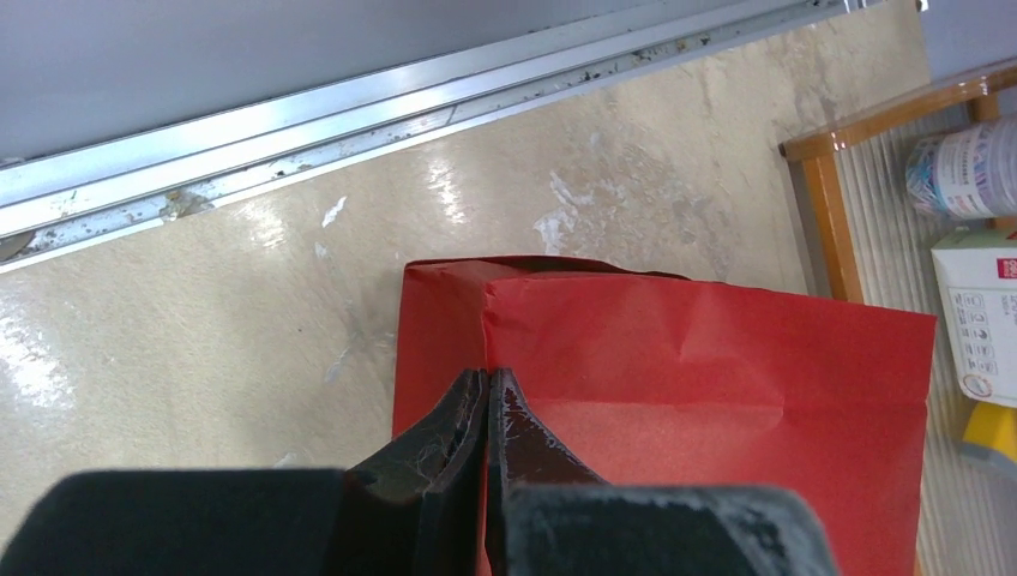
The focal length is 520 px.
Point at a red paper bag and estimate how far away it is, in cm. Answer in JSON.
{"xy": [700, 383], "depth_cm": 18.3}
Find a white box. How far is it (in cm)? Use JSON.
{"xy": [976, 252], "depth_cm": 31.5}
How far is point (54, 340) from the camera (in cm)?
17.9
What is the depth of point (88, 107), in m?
0.196
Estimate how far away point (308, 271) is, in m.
0.210
